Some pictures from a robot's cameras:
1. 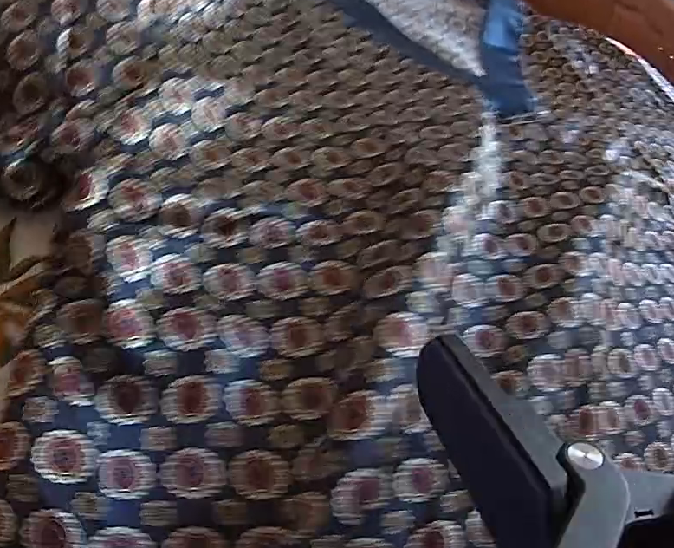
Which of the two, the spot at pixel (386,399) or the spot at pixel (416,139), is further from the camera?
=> the spot at pixel (416,139)
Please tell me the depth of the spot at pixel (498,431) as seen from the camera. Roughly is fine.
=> 9 centimeters
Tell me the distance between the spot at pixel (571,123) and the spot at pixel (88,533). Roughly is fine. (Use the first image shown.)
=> 34 centimeters
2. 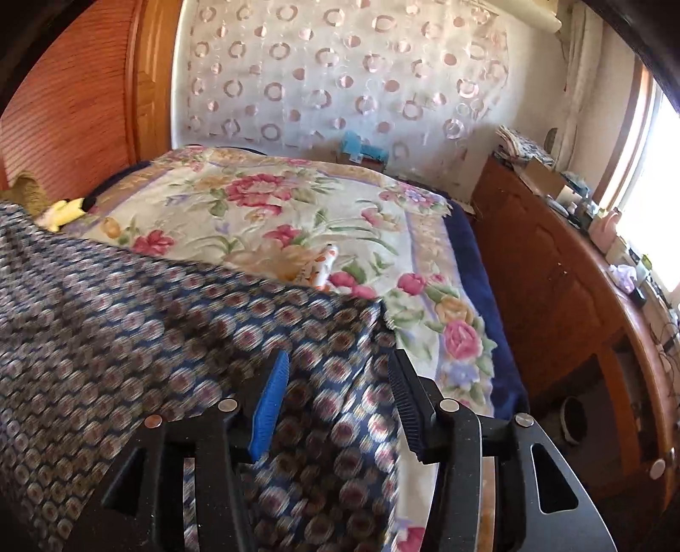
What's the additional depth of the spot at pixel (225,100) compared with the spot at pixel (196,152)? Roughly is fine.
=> 36 centimeters
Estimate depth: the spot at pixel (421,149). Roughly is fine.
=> 151 centimeters
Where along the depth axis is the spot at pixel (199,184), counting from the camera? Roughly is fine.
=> 83 centimeters
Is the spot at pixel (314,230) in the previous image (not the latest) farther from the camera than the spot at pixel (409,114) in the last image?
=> no
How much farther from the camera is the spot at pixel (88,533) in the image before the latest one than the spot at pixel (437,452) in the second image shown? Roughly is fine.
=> 5 centimeters
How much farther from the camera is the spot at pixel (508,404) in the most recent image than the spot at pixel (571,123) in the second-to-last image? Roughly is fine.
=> 11 centimeters
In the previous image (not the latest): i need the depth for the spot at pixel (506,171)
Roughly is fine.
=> 26 centimeters
